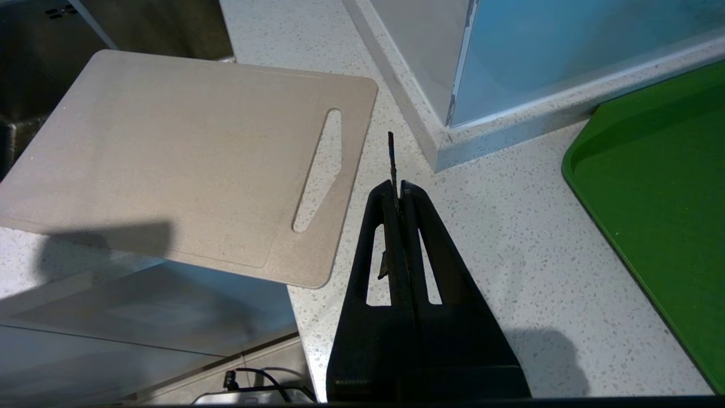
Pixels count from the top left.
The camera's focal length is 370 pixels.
### What depth does the camera see point (569, 351) at? Use a full sentence.
Looking through the camera, point (569, 351) is about 292mm away.

### What depth does the camera see point (279, 353) at? Use a full sentence.
Looking through the camera, point (279, 353) is about 1176mm away.

### What depth does the camera see point (214, 81) at? Use a full sentence.
Looking through the camera, point (214, 81) is about 426mm away.

